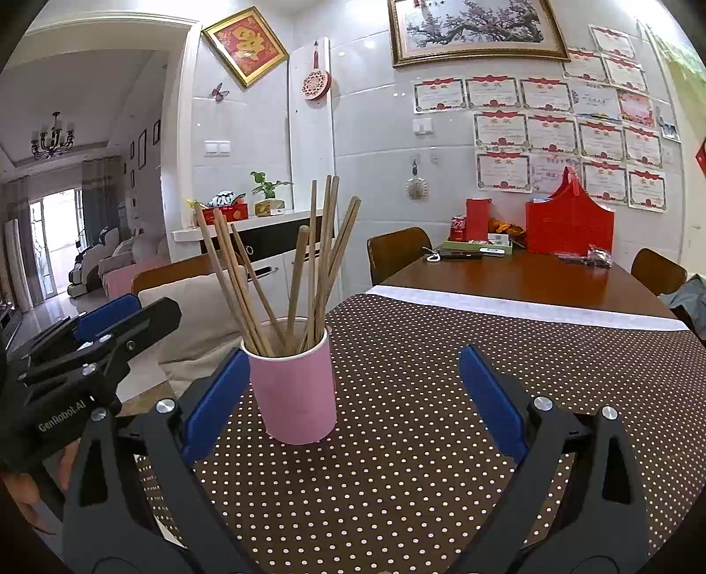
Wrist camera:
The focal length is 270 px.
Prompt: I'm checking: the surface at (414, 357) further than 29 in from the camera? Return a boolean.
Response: false

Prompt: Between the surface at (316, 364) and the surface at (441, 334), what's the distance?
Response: 27.5 cm

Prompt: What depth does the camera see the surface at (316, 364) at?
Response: 21.7 cm

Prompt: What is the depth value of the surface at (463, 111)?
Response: 110.3 cm

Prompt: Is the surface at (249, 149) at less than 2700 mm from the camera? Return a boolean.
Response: true

